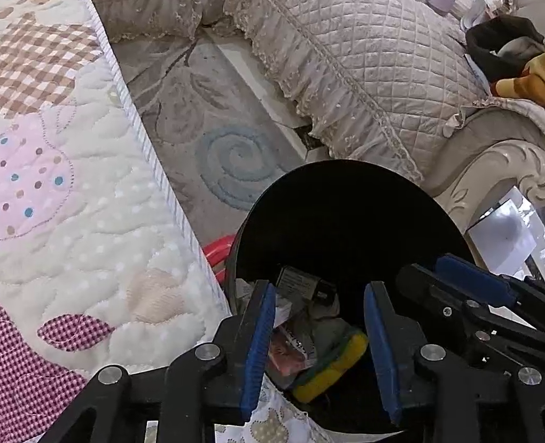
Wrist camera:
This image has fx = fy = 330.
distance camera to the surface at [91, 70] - 20 cm
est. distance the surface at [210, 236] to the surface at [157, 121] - 34 cm
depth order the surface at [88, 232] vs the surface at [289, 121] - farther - The surface at [289, 121]
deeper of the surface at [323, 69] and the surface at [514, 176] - The surface at [323, 69]
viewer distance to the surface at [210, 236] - 70 cm
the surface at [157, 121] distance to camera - 78 cm
